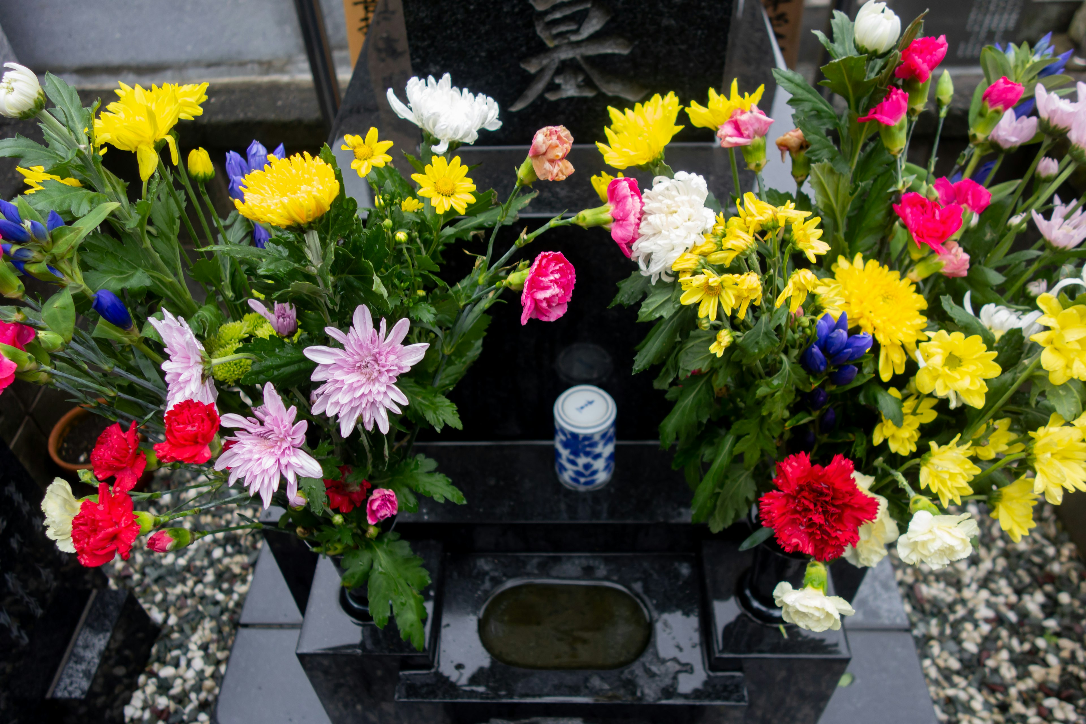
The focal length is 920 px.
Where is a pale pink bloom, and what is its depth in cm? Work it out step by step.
Location: (363, 372)
Edges: (340, 433), (405, 317)
Apparent size = √((405 − 340)² + (433 − 317)²) = 133 px
Physical size ≈ 7.8 cm
Depth = focal length × physical size ÷ apparent size = 920 × 7.8 ÷ 133 = 54.0 cm
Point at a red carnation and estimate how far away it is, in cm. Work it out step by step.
Location: (816, 507)
Edges: (766, 493), (873, 519)
Apparent size = √((873 − 766)² + (519 − 493)²) = 110 px
Physical size ≈ 6.9 cm
Depth = focal length × physical size ÷ apparent size = 920 × 6.9 ÷ 110 = 57.7 cm
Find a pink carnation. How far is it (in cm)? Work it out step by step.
Location: (624, 212)
Edges: (624, 178), (627, 257)
Apparent size = √((627 − 624)² + (257 − 178)²) = 79 px
Physical size ≈ 4.8 cm
Depth = focal length × physical size ÷ apparent size = 920 × 4.8 ÷ 79 = 55.9 cm
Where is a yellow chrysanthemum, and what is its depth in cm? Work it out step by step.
Location: (879, 308)
Edges: (838, 256), (912, 353)
Apparent size = √((912 − 838)² + (353 − 256)²) = 122 px
Physical size ≈ 7.5 cm
Depth = focal length × physical size ÷ apparent size = 920 × 7.5 ÷ 122 = 56.6 cm
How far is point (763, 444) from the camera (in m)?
0.644
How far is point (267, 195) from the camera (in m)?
0.488
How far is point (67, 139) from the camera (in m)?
0.549
